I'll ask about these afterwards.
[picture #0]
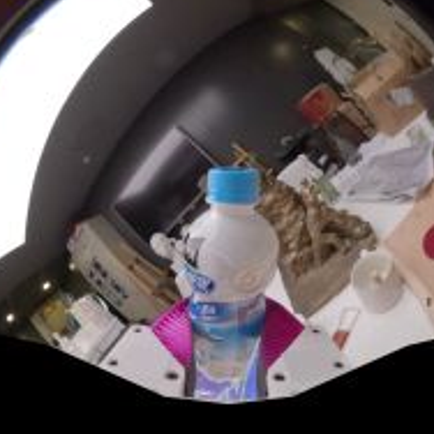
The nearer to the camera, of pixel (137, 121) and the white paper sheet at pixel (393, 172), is the white paper sheet at pixel (393, 172).
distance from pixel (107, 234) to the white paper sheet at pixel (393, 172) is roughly 11 ft
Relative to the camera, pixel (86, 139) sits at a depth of 6 ft.
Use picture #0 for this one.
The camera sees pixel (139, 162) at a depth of 8 ft.
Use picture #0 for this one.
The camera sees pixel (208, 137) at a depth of 8 ft.
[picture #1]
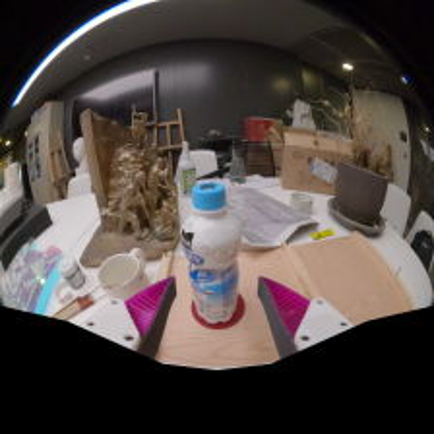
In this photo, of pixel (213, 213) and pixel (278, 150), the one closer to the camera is pixel (213, 213).
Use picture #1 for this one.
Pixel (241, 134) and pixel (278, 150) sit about 2 ft from each other.
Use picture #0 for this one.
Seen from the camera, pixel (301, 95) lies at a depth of 6 ft.
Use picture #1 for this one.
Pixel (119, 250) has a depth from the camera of 1 ft.
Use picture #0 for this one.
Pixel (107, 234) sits 9 ft from the camera.
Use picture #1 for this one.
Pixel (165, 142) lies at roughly 7 ft from the camera.
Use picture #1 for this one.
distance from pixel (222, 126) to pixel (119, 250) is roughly 7 ft
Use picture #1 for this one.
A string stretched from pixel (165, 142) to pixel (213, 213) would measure 7 ft.
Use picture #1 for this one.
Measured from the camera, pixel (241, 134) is 7 ft away.
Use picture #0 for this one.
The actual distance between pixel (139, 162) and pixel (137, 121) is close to 2 ft.
